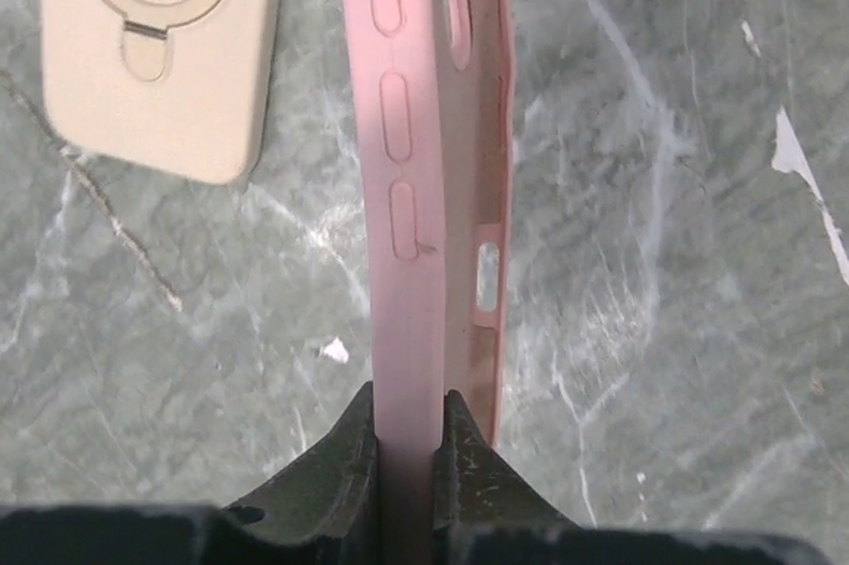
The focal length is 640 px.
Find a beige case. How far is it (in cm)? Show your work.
Pixel: (156, 35)
Endpoints: (43, 77), (268, 77)
Size in the image = 268 - 43 = 225 px
Real size: about 7.9 cm
Distance from the camera = focal length * real size / size in the image = 640 * 7.9 / 225 = 22.5 cm
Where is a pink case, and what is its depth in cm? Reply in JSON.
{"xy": [428, 37], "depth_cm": 8.9}
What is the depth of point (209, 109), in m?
0.214
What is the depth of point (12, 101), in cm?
23.0
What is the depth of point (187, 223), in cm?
24.1
